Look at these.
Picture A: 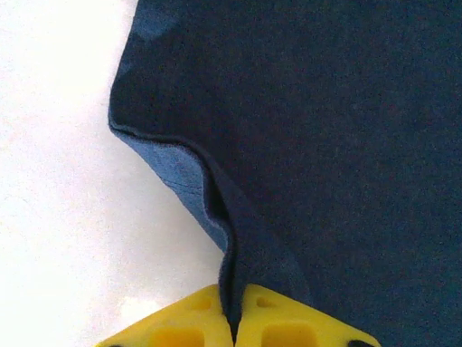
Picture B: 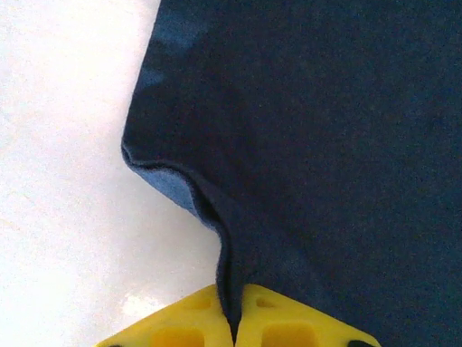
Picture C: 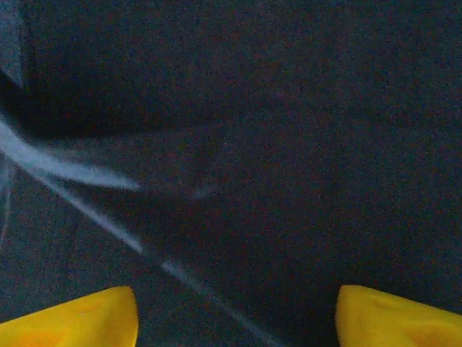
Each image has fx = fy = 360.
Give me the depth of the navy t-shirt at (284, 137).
Approx. 8.5 cm
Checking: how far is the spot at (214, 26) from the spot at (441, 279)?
Approx. 8.4 cm
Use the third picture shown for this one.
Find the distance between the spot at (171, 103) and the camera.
Approx. 9.1 cm
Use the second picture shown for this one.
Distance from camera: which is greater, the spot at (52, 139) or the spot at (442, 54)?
The spot at (442, 54)
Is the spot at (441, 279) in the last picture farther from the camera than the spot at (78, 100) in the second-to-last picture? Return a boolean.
False
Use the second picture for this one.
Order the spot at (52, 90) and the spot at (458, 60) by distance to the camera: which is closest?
The spot at (52, 90)
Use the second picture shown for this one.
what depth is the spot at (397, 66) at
Approx. 15.4 cm
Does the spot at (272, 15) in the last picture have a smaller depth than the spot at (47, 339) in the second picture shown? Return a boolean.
True
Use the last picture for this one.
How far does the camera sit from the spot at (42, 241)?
Approx. 9.9 cm
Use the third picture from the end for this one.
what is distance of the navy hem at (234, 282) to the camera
Approx. 8.1 cm
